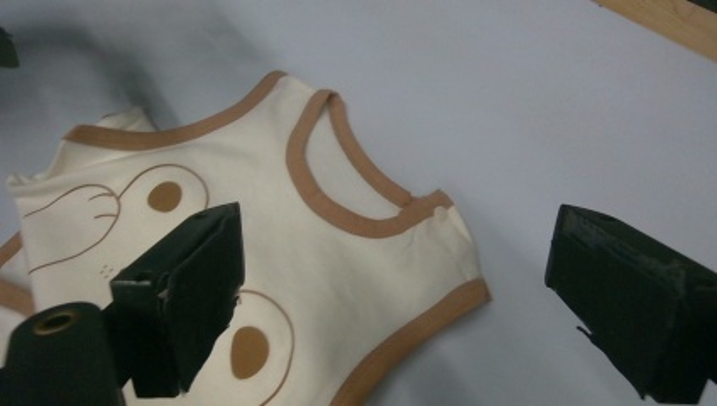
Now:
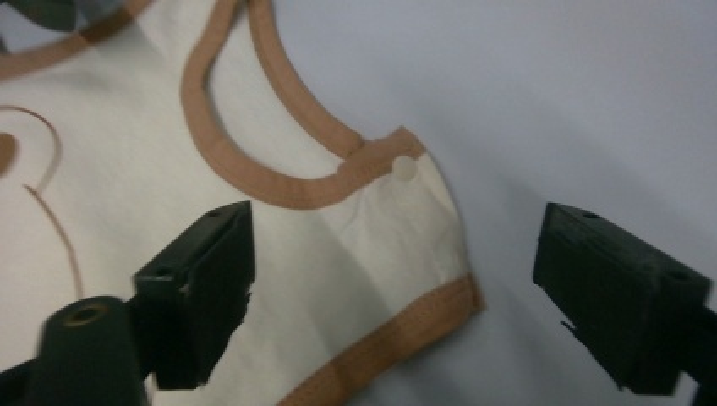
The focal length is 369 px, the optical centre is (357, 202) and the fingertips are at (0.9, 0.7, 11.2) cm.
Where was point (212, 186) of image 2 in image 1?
[313, 222]
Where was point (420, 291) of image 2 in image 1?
[455, 285]
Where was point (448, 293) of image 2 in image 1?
[471, 286]
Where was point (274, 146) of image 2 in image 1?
[354, 198]
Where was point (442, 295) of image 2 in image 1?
[468, 287]
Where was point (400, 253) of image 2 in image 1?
[441, 263]
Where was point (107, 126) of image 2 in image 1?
[239, 180]
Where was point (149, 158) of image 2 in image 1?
[269, 202]
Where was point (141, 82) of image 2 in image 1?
[258, 152]
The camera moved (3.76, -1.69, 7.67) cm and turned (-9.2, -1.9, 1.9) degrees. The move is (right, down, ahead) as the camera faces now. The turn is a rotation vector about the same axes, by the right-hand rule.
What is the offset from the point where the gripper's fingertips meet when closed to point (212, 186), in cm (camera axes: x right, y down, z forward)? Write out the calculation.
Match in image 1: (313, 222)
Lens distortion: small
Corrected for the turn = (313, 222) rotated by (9.2, 1.9, -1.9) degrees = (325, 164)
Shift in x = 325 - 212 = 113 px
Pixels from centre = 325 - 357 = -32 px
Depth = (focal length * move right - pixels from centre * move ahead) / shift = (369 * 3.76 - (-32) * 7.67) / 113 = (1387.44 - (-245.44)) / 113 = 1632.88 / 113 = 14.5 cm
Right of the camera = (x - centre x) * depth / focal length = (212 - 357) * 14.5 / 369 = -5.7 cm
Down from the camera = (y - centre y) * depth / focal length = (186 - 202) * 14.5 / 369 = -0.6 cm
From the fingertips = (right, down, depth) - fingertips = (-5.7, -0.6, 14.5) - (0.9, 0.7, 11.2) = (-6.6, -1.3, 3.3) cm
Between the fingers? no
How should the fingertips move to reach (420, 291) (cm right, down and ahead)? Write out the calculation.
Match in image 1: (455, 285)
Lens distortion: small
Corrected for the turn = (455, 285) rotated by (9.2, 1.9, -1.9) degrees = (468, 221)
Shift in y = 221 - 291 = -70 px
Pixels from centre = 221 - 202 = 19 px
Depth = (focal length * move down - pixels from centre * move ahead) / shift = (369 * (-1.69) - 19 * 7.67) / (-70) = (-623.61 - 145.73) / (-70) = -769.34 / (-70) = 11.0 cm
Right of the camera = (x - centre x) * depth / focal length = (420 - 357) * 11.0 / 369 = 1.9 cm
Down from the camera = (y - centre y) * depth / focal length = (291 - 202) * 11.0 / 369 = 2.7 cm
From the fingertips = (right, down, depth) - fingertips = (1.9, 2.7, 11.0) - (0.9, 0.7, 11.2) = (1.0, 2.0, -0.2) cm
Between the fingers? no
